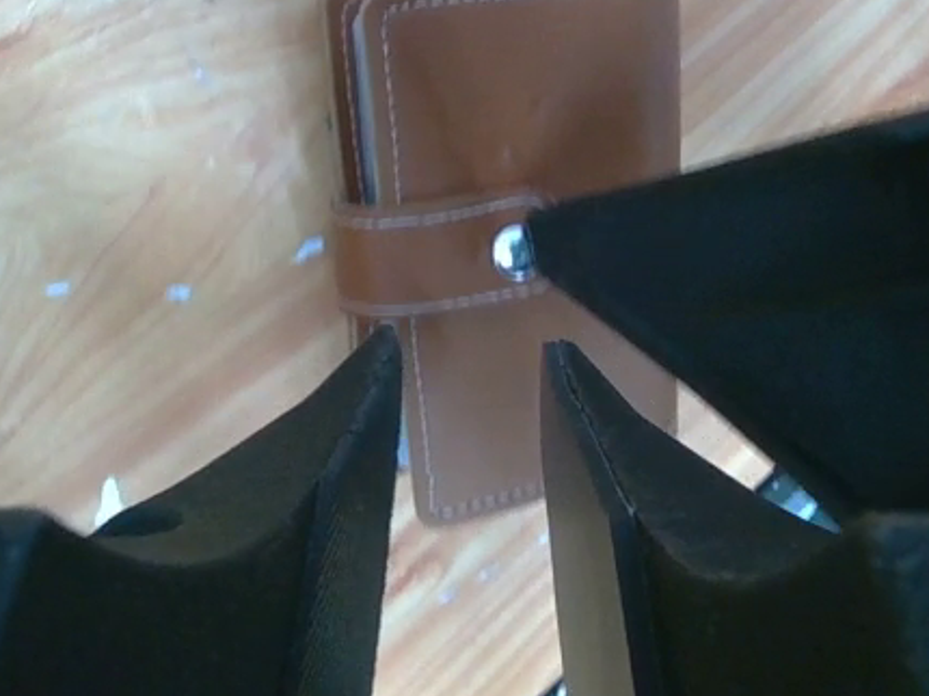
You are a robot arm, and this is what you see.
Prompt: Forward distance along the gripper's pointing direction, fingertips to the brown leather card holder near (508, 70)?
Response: 5.2 cm.

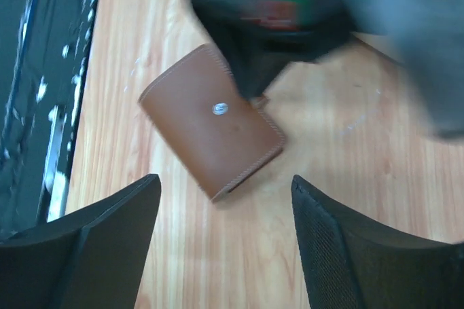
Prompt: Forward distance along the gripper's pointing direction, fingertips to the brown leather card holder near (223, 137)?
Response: 6.5 cm.

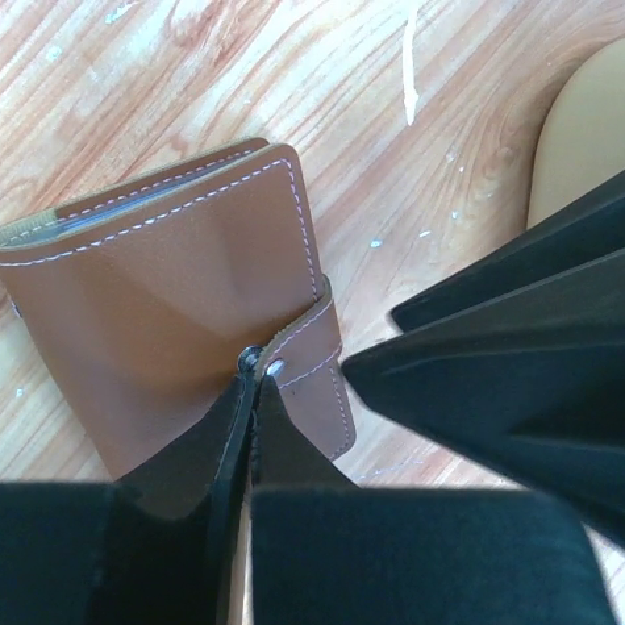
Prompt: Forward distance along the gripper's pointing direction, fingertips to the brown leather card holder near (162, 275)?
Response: 0.7 cm.

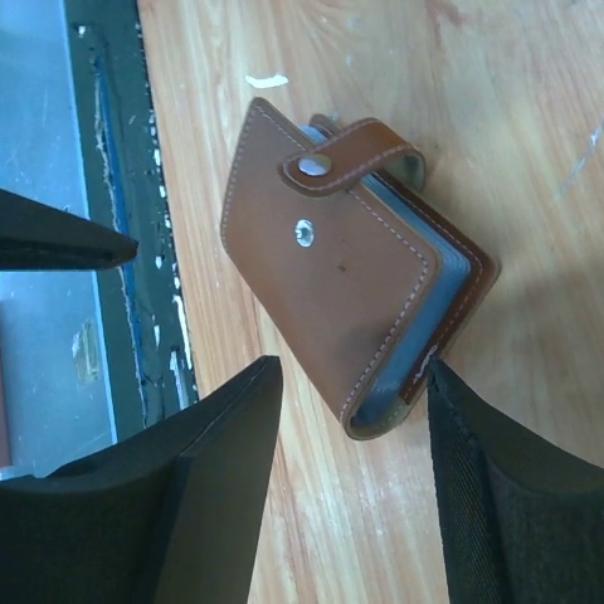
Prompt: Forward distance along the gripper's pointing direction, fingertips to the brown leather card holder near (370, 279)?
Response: 2.4 cm.

